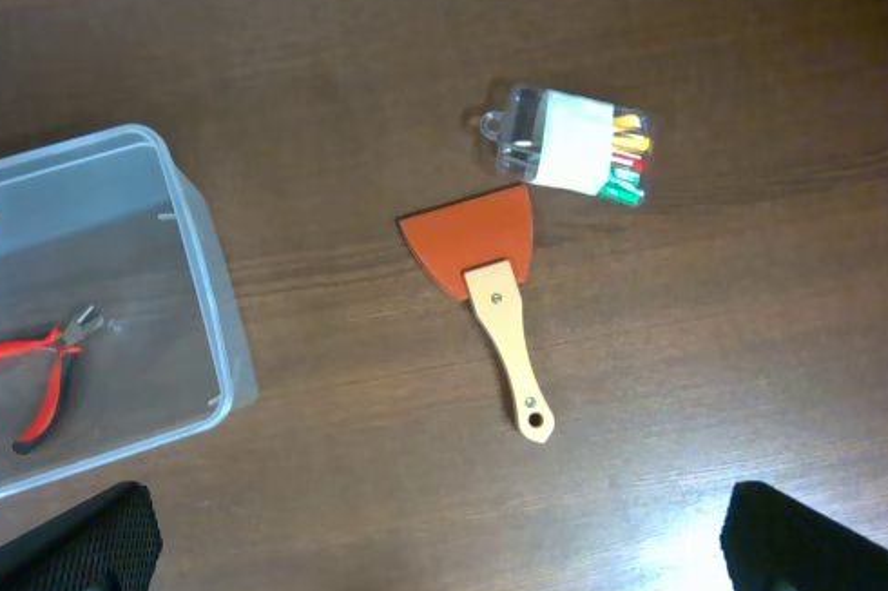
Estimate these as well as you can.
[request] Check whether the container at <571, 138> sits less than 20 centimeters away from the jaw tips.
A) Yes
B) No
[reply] B) No
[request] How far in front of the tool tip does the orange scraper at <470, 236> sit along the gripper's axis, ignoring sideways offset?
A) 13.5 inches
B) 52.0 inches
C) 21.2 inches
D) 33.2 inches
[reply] A) 13.5 inches
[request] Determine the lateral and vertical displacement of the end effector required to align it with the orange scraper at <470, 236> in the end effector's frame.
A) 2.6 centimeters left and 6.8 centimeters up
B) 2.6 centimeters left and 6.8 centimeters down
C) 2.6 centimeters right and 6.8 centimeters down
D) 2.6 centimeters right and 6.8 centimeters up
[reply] C) 2.6 centimeters right and 6.8 centimeters down
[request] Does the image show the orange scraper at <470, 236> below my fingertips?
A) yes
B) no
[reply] B) no
